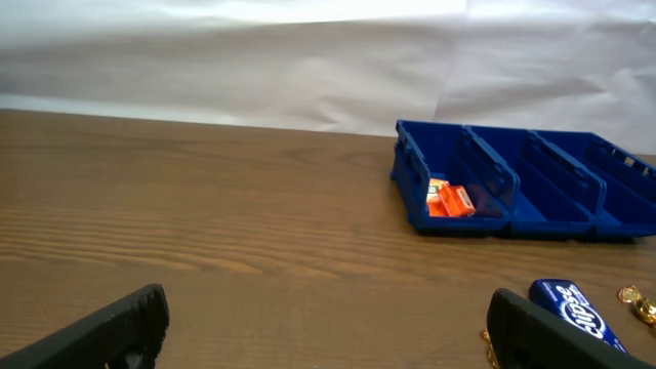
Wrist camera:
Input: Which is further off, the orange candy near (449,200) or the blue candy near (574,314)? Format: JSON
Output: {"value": "orange candy"}
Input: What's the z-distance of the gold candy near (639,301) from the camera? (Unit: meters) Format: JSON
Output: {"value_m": 0.312}
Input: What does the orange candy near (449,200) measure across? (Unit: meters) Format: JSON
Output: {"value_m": 0.050}
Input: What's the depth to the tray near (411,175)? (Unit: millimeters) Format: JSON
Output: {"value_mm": 405}
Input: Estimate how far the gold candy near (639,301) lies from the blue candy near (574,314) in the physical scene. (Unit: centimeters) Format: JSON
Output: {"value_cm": 10.0}
